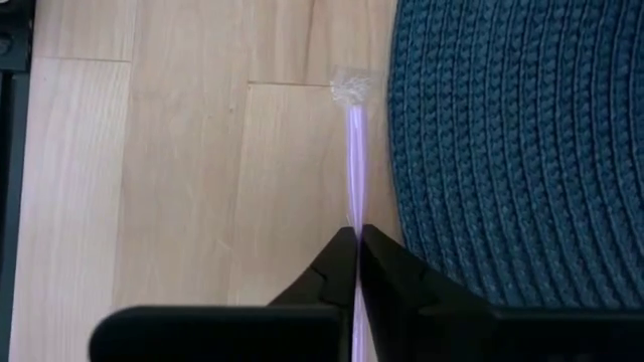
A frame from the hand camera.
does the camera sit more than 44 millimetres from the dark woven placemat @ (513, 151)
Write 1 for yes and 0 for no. 1
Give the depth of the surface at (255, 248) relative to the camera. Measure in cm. 9.3
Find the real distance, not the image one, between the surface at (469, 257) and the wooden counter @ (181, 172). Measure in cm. 8.4
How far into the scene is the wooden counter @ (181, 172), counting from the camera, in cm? 9.6
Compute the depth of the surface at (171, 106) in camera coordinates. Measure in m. 0.095
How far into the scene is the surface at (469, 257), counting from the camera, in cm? 8.4
